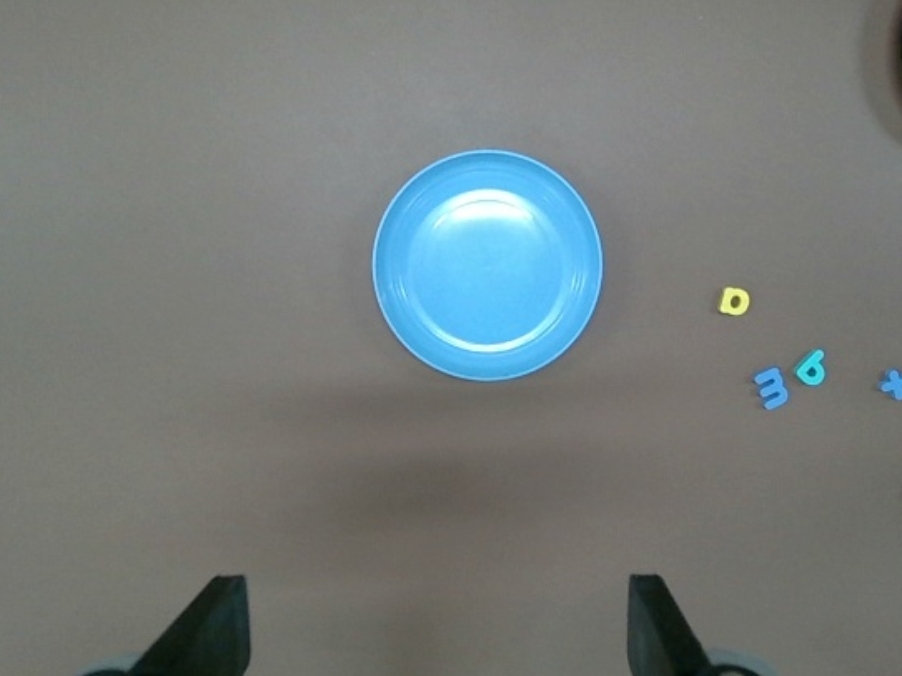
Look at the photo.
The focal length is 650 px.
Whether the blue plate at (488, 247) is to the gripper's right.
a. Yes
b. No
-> a. Yes
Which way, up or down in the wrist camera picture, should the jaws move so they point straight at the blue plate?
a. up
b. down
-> a. up
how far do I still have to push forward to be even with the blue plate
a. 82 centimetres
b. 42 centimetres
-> b. 42 centimetres
